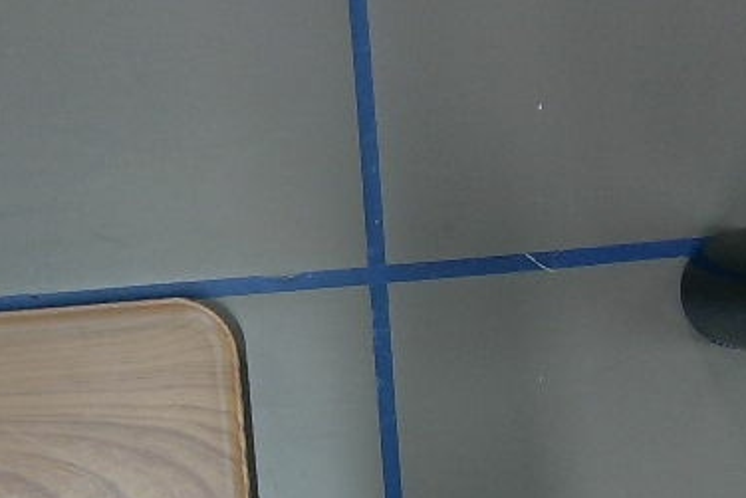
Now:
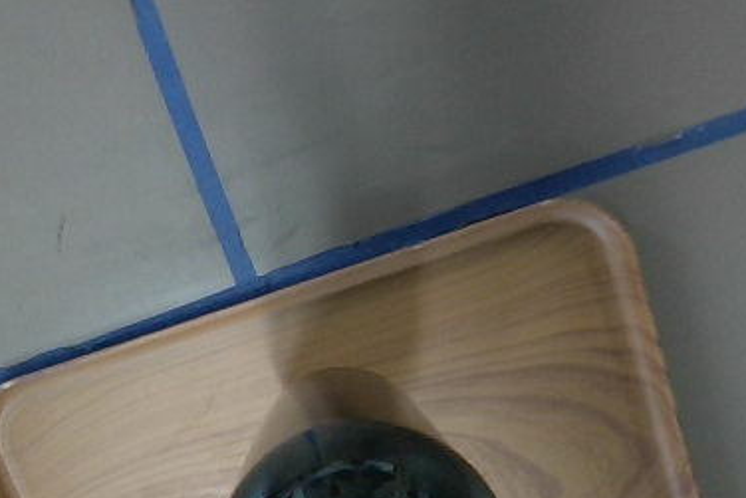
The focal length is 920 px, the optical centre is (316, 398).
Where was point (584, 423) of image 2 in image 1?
[182, 482]
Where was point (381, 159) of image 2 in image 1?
[65, 238]
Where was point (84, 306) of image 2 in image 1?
out of view
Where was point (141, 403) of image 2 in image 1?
out of view
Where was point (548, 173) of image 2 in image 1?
[189, 280]
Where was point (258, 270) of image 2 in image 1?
out of view
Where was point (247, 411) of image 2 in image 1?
out of view
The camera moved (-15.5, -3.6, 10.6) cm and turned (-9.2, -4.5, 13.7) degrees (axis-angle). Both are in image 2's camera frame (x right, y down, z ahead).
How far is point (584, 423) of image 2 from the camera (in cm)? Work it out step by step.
Match in image 1: (182, 482)
Lens distortion: small
Without the rotation = (182, 482) rotated by (9.2, 4.5, -13.7) degrees = (261, 356)
Disparity in x = 261 - 584 = -323 px
Pixels from centre = 261 - 316 = -55 px
Depth = (focal length * move right - pixels from centre * move ahead) / disparity = (920 * (-15.5) - (-55) * 10.6) / (-323) = (-14260 - (-583)) / (-323) = -13677 / (-323) = 42.3 cm
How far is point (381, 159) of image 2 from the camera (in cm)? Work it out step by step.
Match in image 1: (65, 238)
Lens distortion: small
Without the rotation = (65, 238) rotated by (9.2, 4.5, -13.7) degrees = (84, 144)
Disparity in x = 84 - 381 = -297 px
Pixels from centre = 84 - 316 = -232 px
Depth = (focal length * move right - pixels from centre * move ahead) / disparity = (920 * (-15.5) - (-232) * 10.6) / (-297) = (-14260 - (-2459.2)) / (-297) = -11800.8 / (-297) = 39.7 cm
